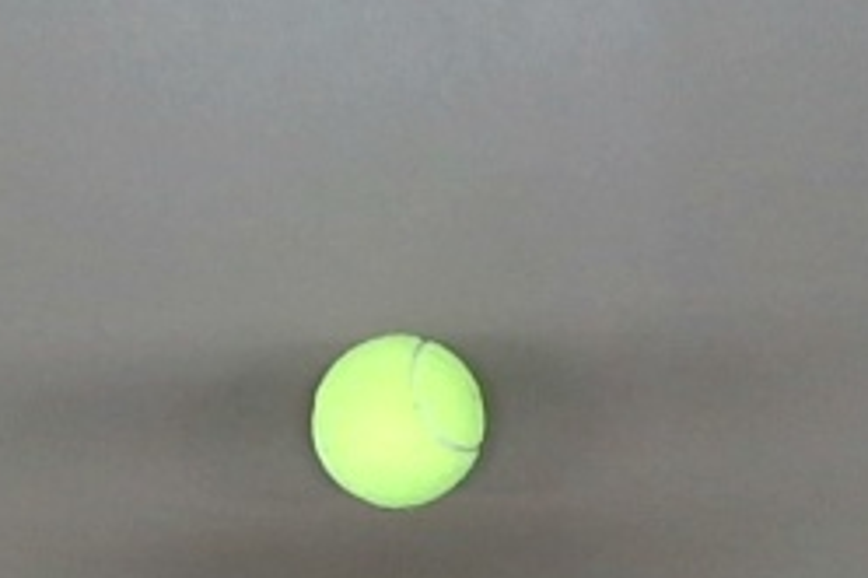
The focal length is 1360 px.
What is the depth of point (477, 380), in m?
0.552
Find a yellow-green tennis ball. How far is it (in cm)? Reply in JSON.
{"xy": [400, 422], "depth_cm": 49.3}
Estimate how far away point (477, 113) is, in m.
0.532
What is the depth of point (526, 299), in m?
0.545
